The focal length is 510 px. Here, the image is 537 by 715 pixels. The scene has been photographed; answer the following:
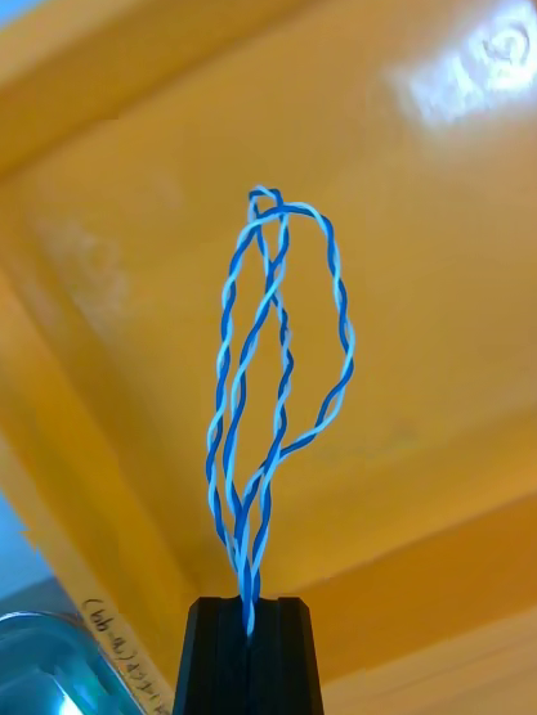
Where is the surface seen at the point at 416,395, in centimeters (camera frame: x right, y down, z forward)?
(7.6, 2.0, 26.4)

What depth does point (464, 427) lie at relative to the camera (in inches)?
10.58

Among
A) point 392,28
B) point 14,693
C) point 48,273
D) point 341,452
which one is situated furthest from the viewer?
point 14,693

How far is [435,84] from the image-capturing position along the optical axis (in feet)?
0.76

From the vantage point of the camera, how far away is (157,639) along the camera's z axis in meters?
0.23

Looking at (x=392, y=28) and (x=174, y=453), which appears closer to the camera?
(x=392, y=28)

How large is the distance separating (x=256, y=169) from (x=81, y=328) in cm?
11.7

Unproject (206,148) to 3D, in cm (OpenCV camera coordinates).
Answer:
(-2.9, -9.8, 23.7)

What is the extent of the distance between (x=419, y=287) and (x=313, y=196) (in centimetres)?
6.8

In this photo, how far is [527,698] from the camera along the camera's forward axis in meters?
0.31

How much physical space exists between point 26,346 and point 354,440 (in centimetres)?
17.3

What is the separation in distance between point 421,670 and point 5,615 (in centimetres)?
23.4

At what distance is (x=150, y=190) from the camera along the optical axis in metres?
0.24

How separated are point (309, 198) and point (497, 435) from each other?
0.16 m

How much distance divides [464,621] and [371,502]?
71 millimetres

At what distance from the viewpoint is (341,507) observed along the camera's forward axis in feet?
0.92

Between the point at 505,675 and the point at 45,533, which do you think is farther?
the point at 505,675

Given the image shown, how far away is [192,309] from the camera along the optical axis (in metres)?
0.25

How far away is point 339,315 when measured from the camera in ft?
0.84

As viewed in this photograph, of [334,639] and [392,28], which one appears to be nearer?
[392,28]

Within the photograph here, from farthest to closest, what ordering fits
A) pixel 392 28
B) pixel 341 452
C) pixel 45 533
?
pixel 341 452, pixel 392 28, pixel 45 533

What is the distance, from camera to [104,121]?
23.4 cm

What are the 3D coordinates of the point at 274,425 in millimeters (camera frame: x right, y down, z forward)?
(3, 36, 267)
